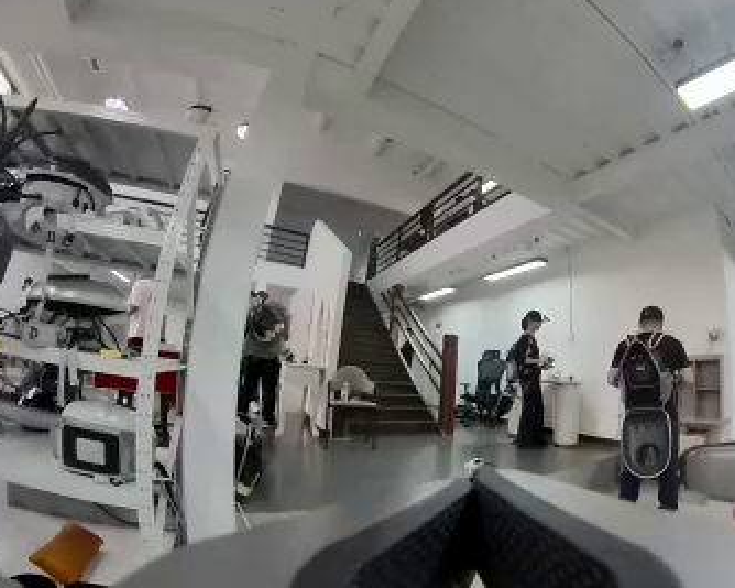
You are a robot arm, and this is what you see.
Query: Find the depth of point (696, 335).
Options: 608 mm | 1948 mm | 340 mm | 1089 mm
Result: 1948 mm
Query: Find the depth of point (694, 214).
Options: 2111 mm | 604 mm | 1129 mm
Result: 2111 mm
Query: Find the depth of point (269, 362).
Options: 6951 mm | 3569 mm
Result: 3569 mm
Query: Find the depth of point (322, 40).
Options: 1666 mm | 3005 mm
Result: 1666 mm
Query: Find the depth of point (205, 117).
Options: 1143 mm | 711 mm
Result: 1143 mm
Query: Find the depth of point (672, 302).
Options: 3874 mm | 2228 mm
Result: 2228 mm
